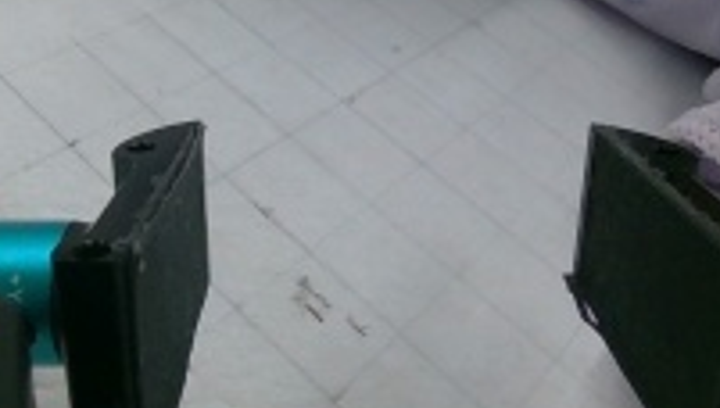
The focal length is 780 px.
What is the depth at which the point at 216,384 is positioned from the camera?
12.8cm

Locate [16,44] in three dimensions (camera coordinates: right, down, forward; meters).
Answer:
(-0.075, -0.035, 0.163)

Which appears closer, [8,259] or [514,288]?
[8,259]

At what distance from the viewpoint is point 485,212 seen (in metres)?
0.172

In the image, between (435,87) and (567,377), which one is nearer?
(567,377)

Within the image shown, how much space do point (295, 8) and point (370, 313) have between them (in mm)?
91

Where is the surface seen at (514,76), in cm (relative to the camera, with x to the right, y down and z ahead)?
(4.1, -3.4, 20.9)

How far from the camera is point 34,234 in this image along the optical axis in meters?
0.078

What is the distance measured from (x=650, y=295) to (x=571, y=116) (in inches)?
4.91

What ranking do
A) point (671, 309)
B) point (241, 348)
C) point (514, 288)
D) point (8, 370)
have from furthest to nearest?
point (514, 288) → point (241, 348) → point (671, 309) → point (8, 370)

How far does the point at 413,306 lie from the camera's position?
15.0 centimetres

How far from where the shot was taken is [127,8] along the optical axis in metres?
0.181

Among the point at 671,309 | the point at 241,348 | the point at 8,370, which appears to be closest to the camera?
the point at 8,370

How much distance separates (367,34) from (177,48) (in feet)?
0.171

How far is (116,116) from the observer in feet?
0.518

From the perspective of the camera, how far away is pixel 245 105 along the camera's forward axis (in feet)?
0.561

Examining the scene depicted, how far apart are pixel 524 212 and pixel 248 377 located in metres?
0.076

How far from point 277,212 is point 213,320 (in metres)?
0.028

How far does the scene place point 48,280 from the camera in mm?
74

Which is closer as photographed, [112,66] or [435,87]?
[112,66]

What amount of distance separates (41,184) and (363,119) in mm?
73

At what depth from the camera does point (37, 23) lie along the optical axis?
16.9cm

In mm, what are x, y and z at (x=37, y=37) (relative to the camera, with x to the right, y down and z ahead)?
(-72, -37, 166)
